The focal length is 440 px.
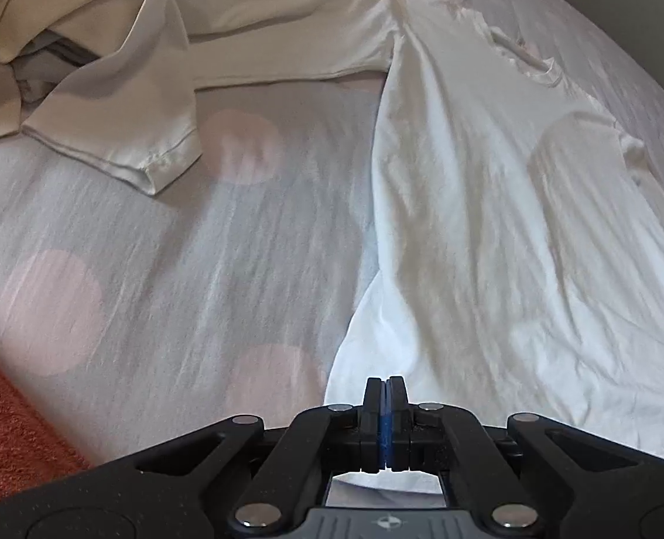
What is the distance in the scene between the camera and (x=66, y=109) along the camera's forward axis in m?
0.262

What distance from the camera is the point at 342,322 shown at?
28.1 centimetres

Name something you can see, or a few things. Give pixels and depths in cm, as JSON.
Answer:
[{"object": "bedsheet", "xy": [151, 256], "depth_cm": 25.0}, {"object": "white long-sleeved shirt", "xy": [503, 244], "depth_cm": 36.8}]

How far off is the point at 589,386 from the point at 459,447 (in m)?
0.328

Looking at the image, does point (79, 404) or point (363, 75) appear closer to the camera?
point (79, 404)

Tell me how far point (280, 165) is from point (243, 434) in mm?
254

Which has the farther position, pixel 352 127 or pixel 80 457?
pixel 352 127

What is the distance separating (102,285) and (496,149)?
15.28 inches

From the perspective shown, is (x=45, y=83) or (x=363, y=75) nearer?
(x=45, y=83)

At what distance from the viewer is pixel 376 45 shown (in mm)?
412

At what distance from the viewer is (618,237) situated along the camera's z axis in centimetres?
46.7

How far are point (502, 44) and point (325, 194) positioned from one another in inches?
18.51

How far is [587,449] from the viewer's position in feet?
0.242

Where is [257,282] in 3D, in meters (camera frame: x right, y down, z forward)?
(-0.046, 0.008, 0.270)

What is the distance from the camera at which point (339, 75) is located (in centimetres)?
38.5

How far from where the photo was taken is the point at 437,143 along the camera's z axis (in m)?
0.393

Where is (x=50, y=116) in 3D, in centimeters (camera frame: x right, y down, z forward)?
(-20.7, -11.0, 25.3)

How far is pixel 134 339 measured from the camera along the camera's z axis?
22.6cm
